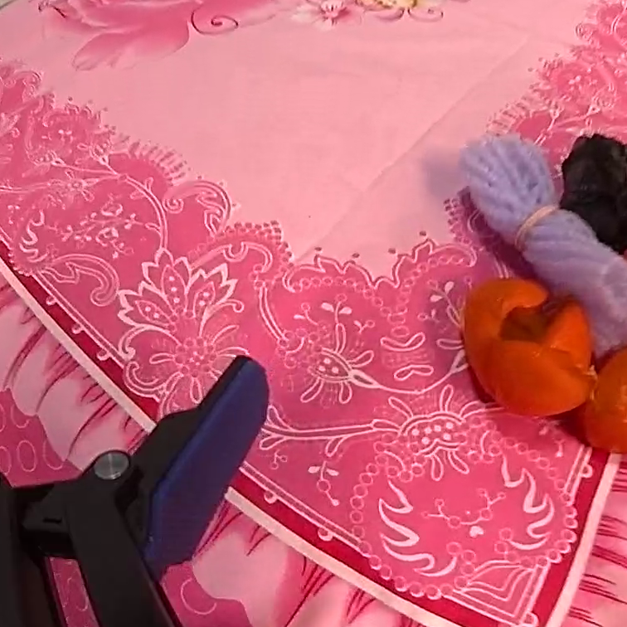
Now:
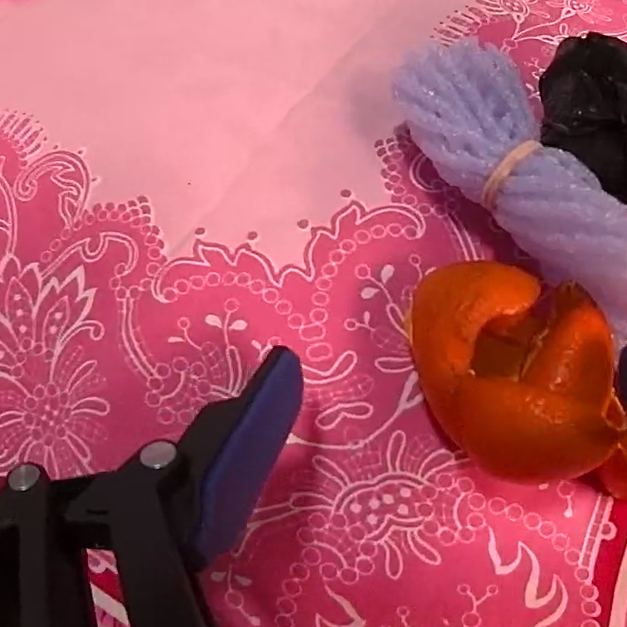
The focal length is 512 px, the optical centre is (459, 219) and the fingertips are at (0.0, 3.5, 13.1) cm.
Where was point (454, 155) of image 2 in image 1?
[499, 212]
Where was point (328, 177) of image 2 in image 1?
[410, 222]
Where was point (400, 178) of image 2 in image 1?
[460, 226]
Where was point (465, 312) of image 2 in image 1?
[499, 303]
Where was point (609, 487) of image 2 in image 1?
[589, 438]
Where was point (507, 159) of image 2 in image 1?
[533, 216]
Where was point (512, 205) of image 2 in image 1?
[534, 245]
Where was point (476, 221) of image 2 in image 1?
[511, 257]
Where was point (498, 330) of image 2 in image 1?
[518, 319]
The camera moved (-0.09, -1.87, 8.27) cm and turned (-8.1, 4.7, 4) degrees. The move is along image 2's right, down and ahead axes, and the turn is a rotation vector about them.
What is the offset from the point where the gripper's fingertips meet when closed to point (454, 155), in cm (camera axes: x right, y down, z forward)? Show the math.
In image 1: (499, 212)
Lens distortion: small
With the camera's turn undone = (499, 212) rotated by (8.1, -4.7, -4) degrees = (454, 138)
Shift in y = 138 - 155 = -17 px
Pixels from centre = 138 - 219 = -81 px
Depth = (focal length * move down - pixels from centre * move ahead) / shift = (512 * (-1.87) - (-81) * 8.27) / (-17) = (-957.44 - (-669.87)) / (-17) = -287.57 / (-17) = 16.9 cm
Right of the camera = (x - centre x) * depth / focal length = (454 - 459) * 16.9 / 512 = -0.2 cm
Down from the camera = (y - centre y) * depth / focal length = (155 - 219) * 16.9 / 512 = -2.1 cm
From the fingertips = (right, down, depth) - fingertips = (-0.2, -2.1, 16.9) - (0.0, 3.5, 13.1) = (-0.2, -5.6, 3.8) cm
Between the fingers? no
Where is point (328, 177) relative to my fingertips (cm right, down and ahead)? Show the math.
In image 1: (410, 222)
Lens distortion: too large to triangulate
Estimated depth ~ 18.5 cm
Right of the camera ~ -4.9 cm
Down from the camera ~ -1.6 cm
From the fingertips = (right, down, depth) - fingertips = (-4.9, -1.6, 18.5) - (0.0, 3.5, 13.1) = (-4.9, -5.1, 5.4) cm
Between the fingers? no
